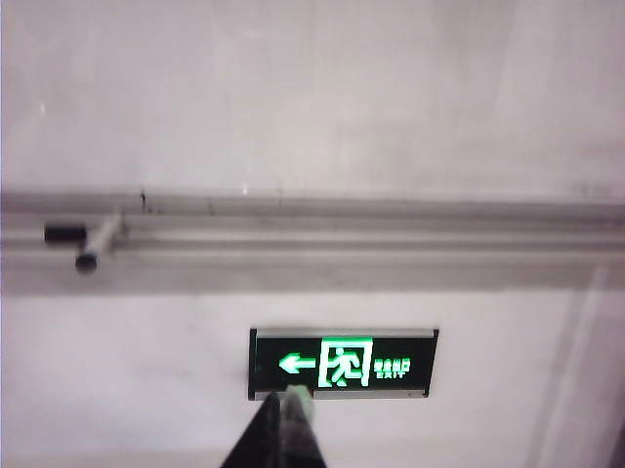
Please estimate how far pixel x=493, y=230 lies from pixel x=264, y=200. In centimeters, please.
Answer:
25.0
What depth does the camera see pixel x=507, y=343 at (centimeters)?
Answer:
54.7
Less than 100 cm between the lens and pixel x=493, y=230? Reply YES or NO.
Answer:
YES
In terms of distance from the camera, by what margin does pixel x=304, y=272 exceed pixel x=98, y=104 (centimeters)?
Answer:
6.9
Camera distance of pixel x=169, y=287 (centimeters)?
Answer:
45.9
